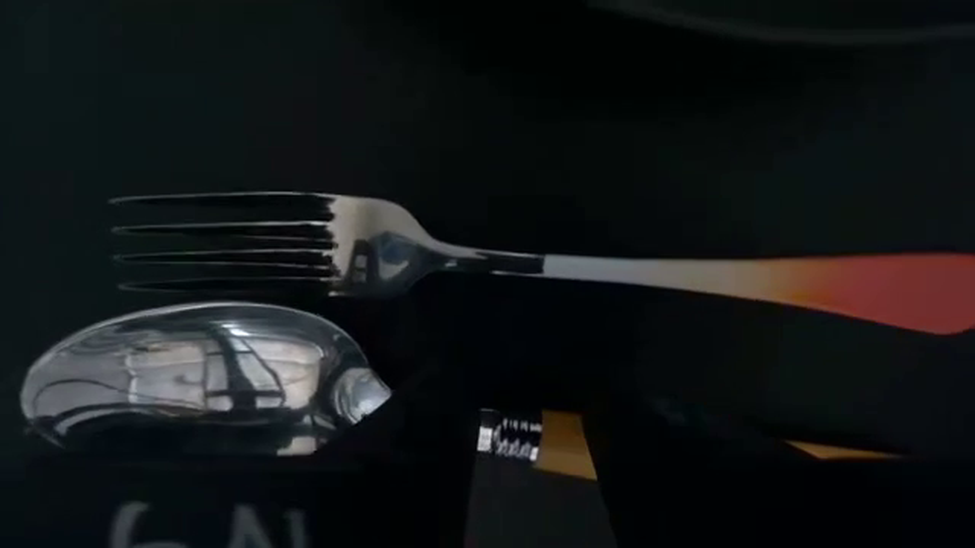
Suppose something hits the spoon at [192, 378] on the side opposite the fork at [456, 262]. Does the spoon at [192, 378] move left or right in the image?
Answer:
Right.
If every pixel's x is replaced by image width minus x, does the spoon at [192, 378] then sit to the left or right of the fork at [456, 262]?
Answer:
Right.
Picture a shutter sliding down over the image from the top. Which gets covered first: the spoon at [192, 378] or the fork at [456, 262]?
Answer:
The fork.
Using screen coordinates where y increases downward, is the dy needed to move a cursor from the fork at [456, 262] to the spoon at [192, 378] negative or positive?
Answer:
Positive.
